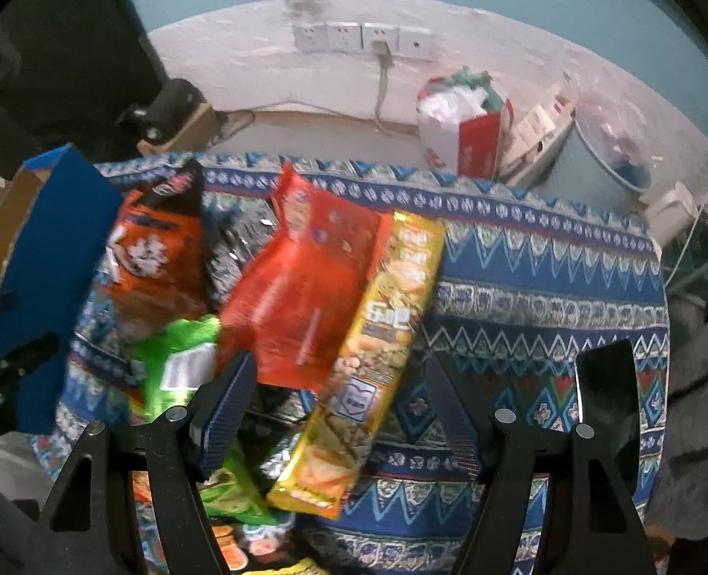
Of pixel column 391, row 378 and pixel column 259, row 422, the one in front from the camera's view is pixel column 391, row 378.
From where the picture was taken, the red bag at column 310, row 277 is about 183 millimeters away.
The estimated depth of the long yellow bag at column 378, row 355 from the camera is 173 millimeters.
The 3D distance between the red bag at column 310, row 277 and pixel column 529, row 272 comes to 179 millimeters.
